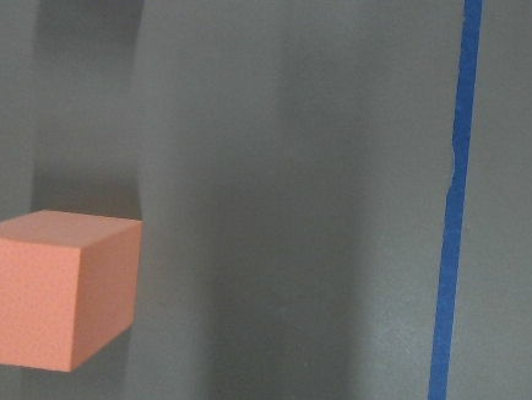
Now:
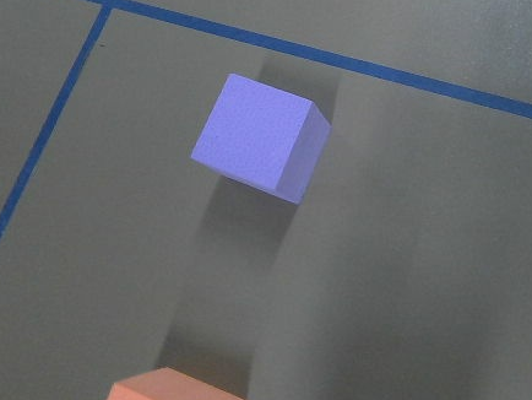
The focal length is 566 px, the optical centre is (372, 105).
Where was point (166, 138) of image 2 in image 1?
out of view
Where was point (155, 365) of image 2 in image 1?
[29, 208]
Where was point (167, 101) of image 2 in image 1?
out of view
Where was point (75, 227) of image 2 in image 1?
out of view
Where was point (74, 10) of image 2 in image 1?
out of view
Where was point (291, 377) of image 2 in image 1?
[184, 184]
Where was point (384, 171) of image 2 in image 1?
out of view
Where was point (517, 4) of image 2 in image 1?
out of view
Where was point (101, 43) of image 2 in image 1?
out of view
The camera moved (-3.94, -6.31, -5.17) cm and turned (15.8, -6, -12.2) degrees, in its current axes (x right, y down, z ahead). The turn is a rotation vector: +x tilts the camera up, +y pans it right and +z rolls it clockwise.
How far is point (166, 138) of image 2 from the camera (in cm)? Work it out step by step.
In image 1: out of view, so can't triangulate
Estimated depth ~ 43.1 cm
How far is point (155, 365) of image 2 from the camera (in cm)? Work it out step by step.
In image 1: (29, 208)
Lens distortion: small
Without the rotation = (29, 208) rotated by (-15.8, 6, 12.2) degrees = (54, 296)
Shift in x = 54 - 155 = -101 px
Pixels from centre = 54 - 372 = -318 px
Depth = (focal length * move right - pixels from centre * move ahead) / shift = (566 * (-3.94) - (-318) * (-5.17)) / (-101) = (-2230.04 - 1644.06) / (-101) = -3874.1 / (-101) = 38.4 cm
